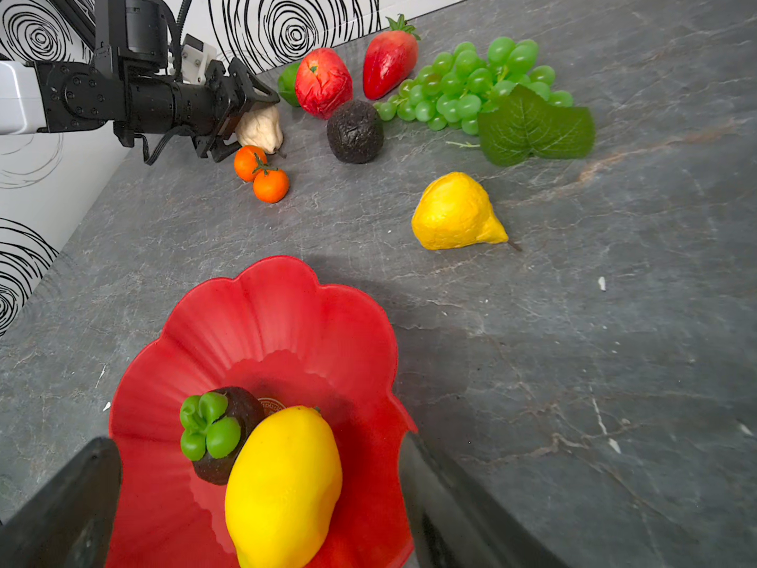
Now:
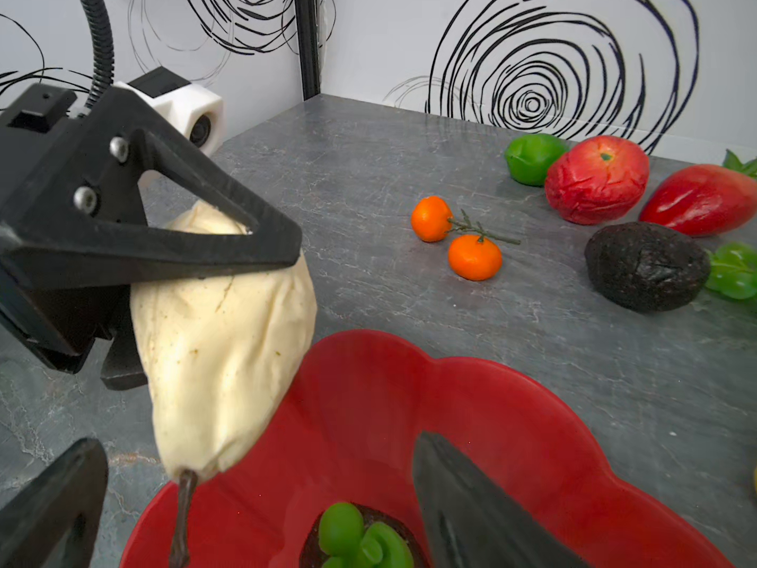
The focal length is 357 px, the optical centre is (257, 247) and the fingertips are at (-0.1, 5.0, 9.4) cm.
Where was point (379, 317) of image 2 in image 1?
[227, 267]
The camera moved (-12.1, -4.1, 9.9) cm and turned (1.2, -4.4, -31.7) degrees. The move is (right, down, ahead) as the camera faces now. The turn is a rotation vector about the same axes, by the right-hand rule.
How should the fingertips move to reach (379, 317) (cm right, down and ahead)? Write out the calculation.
In image 1: (227, 267)
Lens distortion: small
Corrected for the turn = (227, 267) rotated by (-1.2, 4.4, 31.7) degrees = (245, 263)
Parallax in x = 245 - 379 = -134 px
Pixels from centre = 245 - 257 = -12 px
Depth = (focal length * move right - pixels from centre * move ahead) / parallax = (357 * (-12.1) - (-12) * 9.9) / (-134) = (-4319.7 - (-118.8)) / (-134) = -4200.9 / (-134) = 31.3 cm
Right of the camera: about 10.7 cm
Down from the camera: about 5.8 cm
From the fingertips = (right, down, depth) - fingertips = (10.7, 5.8, 31.3) - (-0.1, 5.0, 9.4) = (10.8, 0.8, 21.9) cm
Between the fingers? no
